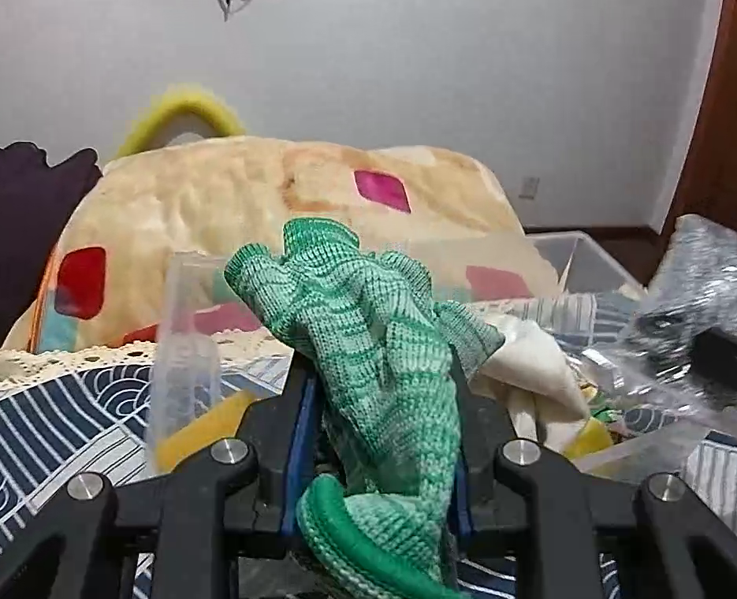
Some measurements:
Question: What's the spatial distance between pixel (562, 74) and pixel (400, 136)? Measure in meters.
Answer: approx 0.678 meters

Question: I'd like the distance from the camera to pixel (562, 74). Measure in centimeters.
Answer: Close to 155.5 centimeters.

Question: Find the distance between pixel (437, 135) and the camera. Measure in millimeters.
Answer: It's roughly 1581 millimeters from the lens.

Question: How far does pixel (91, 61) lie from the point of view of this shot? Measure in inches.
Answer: The camera is 43.9 inches from pixel (91, 61).

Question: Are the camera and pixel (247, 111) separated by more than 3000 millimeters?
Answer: nope

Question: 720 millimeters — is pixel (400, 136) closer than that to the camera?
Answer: nope

